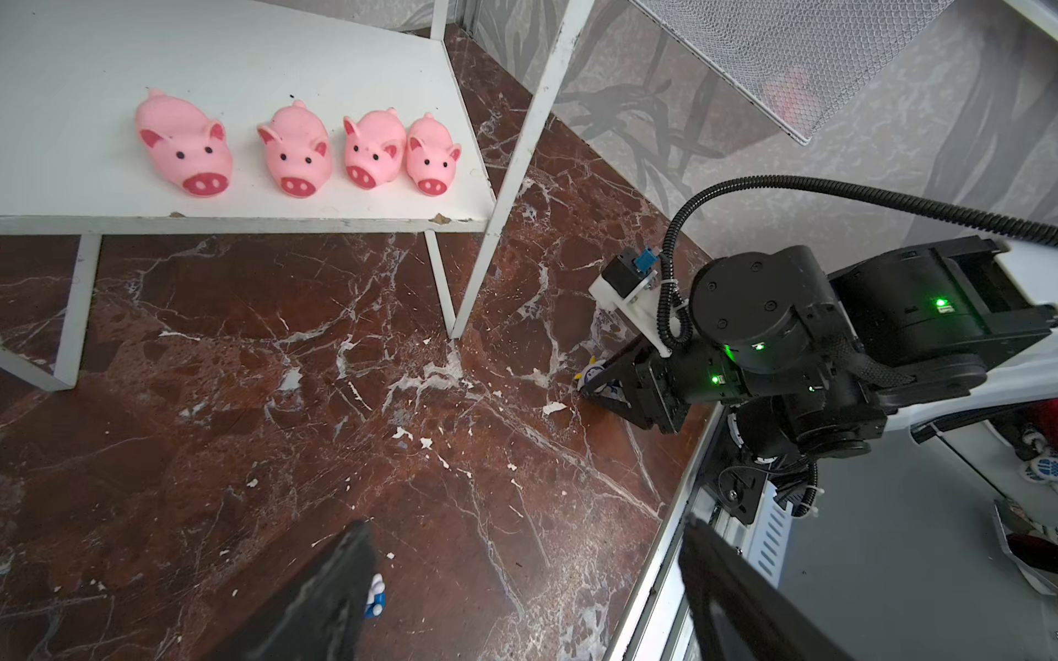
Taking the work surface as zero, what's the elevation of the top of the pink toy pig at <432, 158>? around 193 millimetres
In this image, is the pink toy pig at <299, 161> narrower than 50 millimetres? yes
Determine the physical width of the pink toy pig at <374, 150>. around 33 millimetres
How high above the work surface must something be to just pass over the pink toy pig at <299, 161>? around 193 millimetres
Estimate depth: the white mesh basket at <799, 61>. around 471 millimetres
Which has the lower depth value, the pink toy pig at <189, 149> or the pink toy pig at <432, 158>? the pink toy pig at <189, 149>
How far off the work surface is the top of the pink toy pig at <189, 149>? around 192 millimetres
